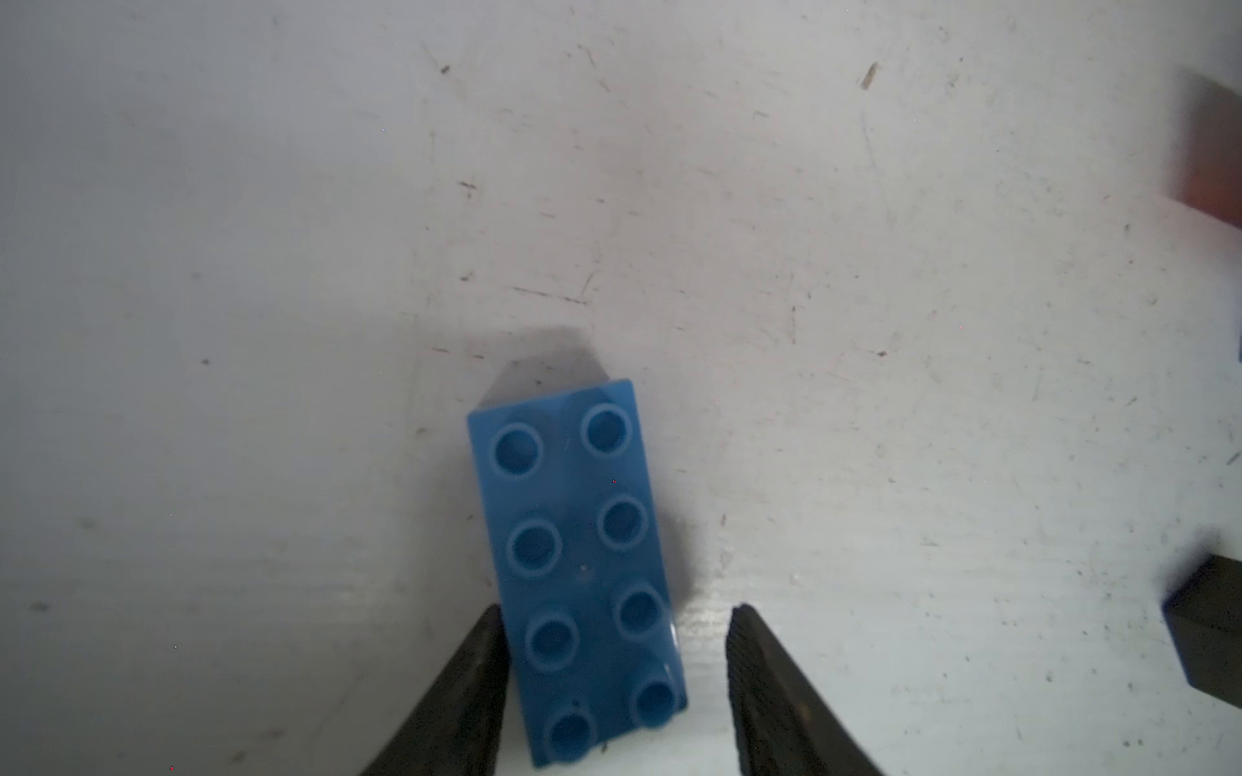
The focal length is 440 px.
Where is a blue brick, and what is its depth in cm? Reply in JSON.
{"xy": [558, 448], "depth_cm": 7.8}
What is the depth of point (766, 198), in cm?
10.9
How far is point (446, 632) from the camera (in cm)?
9.3
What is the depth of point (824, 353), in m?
0.113
